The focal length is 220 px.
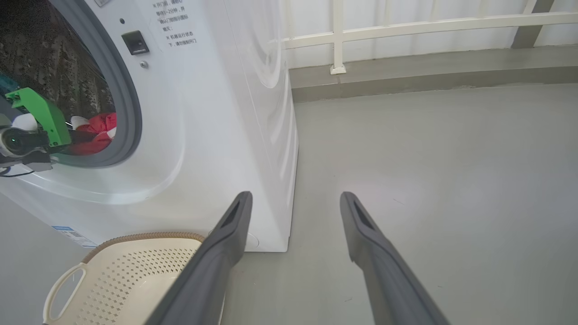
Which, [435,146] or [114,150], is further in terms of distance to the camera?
[435,146]

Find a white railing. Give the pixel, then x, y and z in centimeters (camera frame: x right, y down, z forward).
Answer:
(406, 29), at (45.6, -49.2, 81.7)

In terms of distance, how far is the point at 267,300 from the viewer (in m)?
0.437

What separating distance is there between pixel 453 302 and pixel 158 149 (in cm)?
56.1

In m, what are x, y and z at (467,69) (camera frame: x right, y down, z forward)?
(0.700, -0.349, 0.824)

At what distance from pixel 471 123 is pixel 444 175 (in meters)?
0.272

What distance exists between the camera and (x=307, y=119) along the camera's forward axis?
0.873 meters

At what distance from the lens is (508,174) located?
1.776ft

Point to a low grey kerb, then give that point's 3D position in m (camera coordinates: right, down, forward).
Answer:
[406,77], at (0.471, -0.322, 0.854)

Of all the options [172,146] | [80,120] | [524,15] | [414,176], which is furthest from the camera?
[524,15]

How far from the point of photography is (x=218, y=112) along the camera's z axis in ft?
0.810

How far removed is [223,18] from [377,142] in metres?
0.623

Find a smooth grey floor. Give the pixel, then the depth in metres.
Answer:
[429,181], 0.573 metres

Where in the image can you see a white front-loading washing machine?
[217,113]

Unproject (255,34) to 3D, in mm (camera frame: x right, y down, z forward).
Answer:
(-42, -170, 299)

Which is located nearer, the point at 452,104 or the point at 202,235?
the point at 202,235

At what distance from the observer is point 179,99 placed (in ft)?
0.806

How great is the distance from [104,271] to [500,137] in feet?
3.531

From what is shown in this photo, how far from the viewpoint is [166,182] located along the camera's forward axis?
0.356 metres

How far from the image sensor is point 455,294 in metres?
0.384

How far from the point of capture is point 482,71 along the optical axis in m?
0.798
